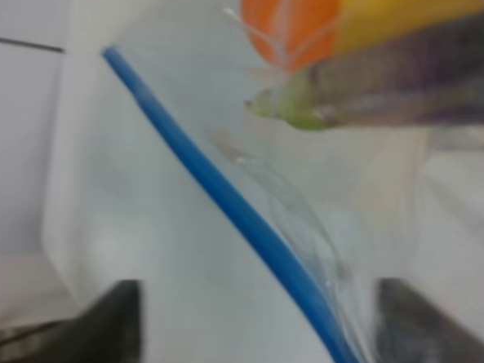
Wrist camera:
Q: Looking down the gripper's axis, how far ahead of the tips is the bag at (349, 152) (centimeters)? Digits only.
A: 21.0
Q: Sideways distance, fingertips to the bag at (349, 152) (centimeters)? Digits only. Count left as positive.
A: -6.8
